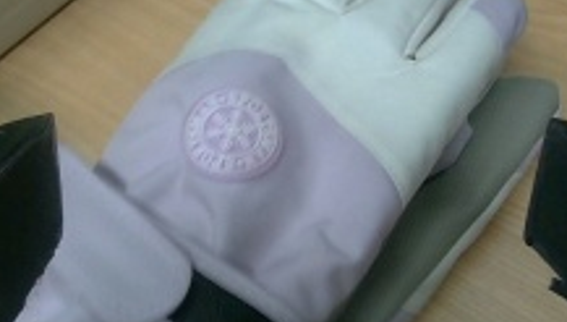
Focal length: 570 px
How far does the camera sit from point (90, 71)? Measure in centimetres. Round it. 30
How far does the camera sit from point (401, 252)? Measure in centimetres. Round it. 20
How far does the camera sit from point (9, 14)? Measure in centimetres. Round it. 32
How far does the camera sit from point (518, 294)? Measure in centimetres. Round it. 19
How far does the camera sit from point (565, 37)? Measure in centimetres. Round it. 25
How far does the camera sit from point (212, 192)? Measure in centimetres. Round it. 15
